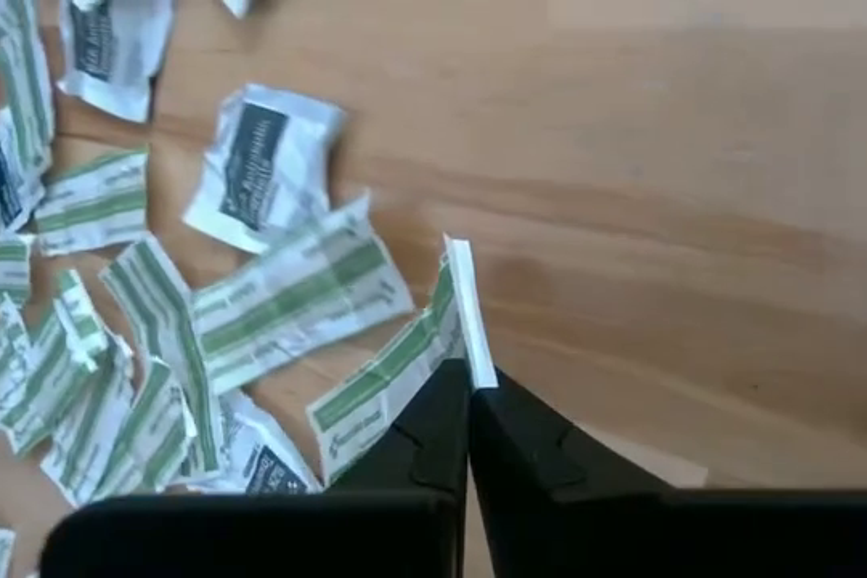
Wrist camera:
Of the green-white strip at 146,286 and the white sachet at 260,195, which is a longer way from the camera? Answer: The green-white strip
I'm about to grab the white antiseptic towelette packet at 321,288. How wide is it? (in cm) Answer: 3.3 cm
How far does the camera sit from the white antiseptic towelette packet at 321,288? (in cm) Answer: 14.9 cm
